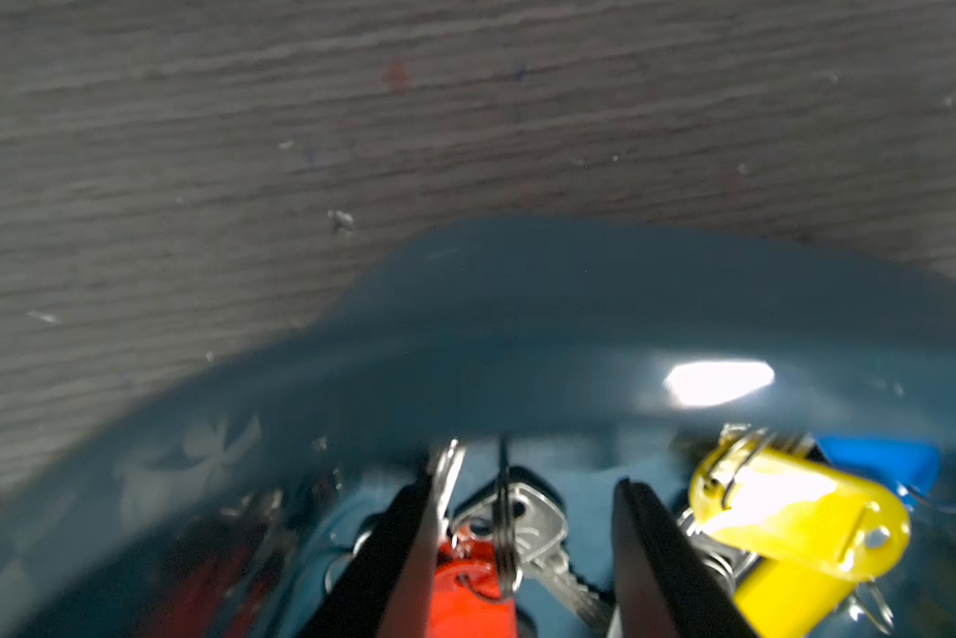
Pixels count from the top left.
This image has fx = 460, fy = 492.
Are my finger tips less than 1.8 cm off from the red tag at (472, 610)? no
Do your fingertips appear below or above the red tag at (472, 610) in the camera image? In the camera image, the fingertips are above the red tag at (472, 610).
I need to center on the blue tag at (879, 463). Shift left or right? That's right.
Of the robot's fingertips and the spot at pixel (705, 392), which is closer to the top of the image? The spot at pixel (705, 392) is nearer the top of the image than the robot's fingertips.
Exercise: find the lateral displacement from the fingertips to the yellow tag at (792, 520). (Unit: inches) 2.3 in right to line up with the yellow tag at (792, 520).
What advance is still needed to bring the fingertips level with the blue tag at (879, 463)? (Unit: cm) That'd be 0.6 cm.
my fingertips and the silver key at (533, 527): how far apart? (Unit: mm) That's about 15 mm.
